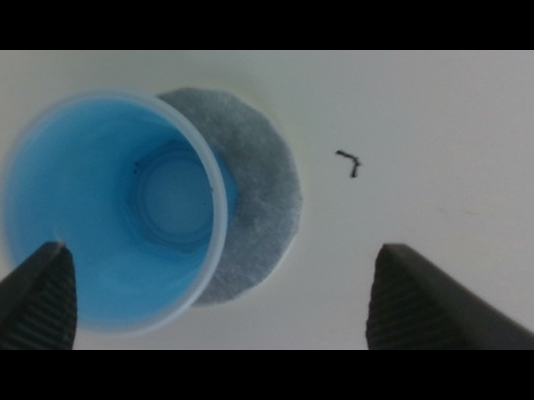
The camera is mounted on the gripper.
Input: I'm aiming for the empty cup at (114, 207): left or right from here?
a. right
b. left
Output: b.
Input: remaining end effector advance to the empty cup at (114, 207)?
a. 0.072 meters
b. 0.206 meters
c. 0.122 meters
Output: c.
